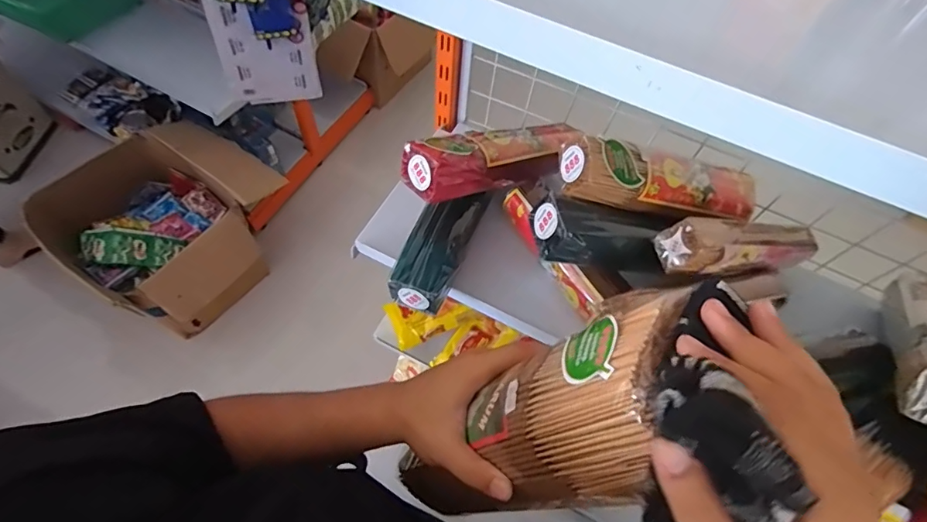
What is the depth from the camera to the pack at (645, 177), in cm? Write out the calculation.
Opposite edges: (558, 159), (754, 205)
Real size parallel to the image plane ≈ 23.8 cm
Size in the image = sqrt((754 - 558)^2 + (205 - 159)^2) = 201 px
Focal length ≈ 480 px
Depth = focal length * real size / size in the image = 480 * 23.8 / 201 = 56.8 cm
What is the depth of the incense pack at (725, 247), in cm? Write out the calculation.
Opposite edges: (653, 242), (817, 250)
Real size parallel to the image plane ≈ 20.2 cm
Size in the image = sqrt((817 - 653)^2 + (250 - 242)^2) = 164 px
Depth = focal length * real size / size in the image = 480 * 20.2 / 164 = 59.1 cm
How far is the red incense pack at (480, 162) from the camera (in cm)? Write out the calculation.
Opposite edges: (401, 168), (580, 134)
Real size parallel to the image plane ≈ 23.9 cm
Size in the image = sqrt((580 - 401)^2 + (168 - 134)^2) = 182 px
Depth = focal length * real size / size in the image = 480 * 23.9 / 182 = 63.0 cm
